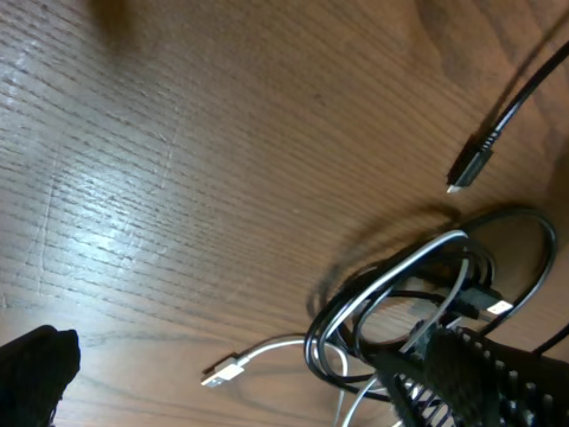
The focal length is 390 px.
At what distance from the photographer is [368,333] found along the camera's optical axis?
0.264m

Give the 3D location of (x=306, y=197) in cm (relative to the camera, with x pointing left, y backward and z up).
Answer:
(-1.0, -18.1, 0.7)

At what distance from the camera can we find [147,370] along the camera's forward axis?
0.740ft

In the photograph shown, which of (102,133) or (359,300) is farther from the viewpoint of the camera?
(359,300)

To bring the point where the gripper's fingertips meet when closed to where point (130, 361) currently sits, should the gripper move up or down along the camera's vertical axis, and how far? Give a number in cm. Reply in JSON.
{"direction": "down", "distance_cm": 5.2}

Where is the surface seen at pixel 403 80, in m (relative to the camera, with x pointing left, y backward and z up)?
(-0.048, -0.159, 0.054)

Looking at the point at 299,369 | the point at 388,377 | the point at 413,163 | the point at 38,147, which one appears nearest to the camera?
the point at 38,147

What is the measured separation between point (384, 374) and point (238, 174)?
0.135 m

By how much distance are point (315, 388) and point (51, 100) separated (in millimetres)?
262

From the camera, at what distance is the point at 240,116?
0.486 ft

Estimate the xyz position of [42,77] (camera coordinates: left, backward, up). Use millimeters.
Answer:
(79, -120, 45)

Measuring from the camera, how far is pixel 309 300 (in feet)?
0.745

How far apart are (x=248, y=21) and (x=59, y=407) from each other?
123 mm

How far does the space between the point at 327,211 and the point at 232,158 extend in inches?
2.26

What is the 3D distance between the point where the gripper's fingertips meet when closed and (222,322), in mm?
129

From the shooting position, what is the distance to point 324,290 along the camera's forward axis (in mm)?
225

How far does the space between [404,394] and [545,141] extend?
147 mm

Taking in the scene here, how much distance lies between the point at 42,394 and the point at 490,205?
22.2cm

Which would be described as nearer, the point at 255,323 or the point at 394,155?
the point at 394,155

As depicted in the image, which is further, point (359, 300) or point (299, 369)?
point (299, 369)

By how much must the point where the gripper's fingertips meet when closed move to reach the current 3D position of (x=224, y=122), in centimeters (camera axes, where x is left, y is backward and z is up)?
(1.5, -5.3, 6.9)

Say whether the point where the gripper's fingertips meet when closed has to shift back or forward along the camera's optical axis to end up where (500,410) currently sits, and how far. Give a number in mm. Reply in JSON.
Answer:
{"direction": "back", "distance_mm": 25}

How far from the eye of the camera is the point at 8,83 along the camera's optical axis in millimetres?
118

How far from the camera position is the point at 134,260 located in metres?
0.174

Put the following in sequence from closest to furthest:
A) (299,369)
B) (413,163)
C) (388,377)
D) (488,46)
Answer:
(488,46) → (413,163) → (388,377) → (299,369)

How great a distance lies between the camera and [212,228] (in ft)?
0.578

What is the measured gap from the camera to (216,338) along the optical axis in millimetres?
225
